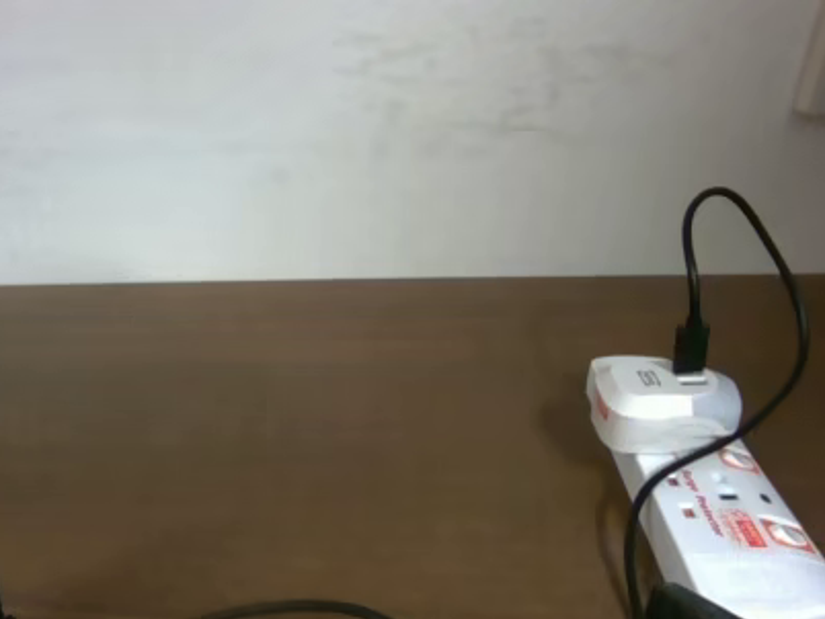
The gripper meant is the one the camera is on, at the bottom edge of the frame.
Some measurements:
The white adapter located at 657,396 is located 11.8 inches from the end effector's fingertips.
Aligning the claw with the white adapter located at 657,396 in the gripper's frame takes 6.7 inches to the right and 3.3 inches down.
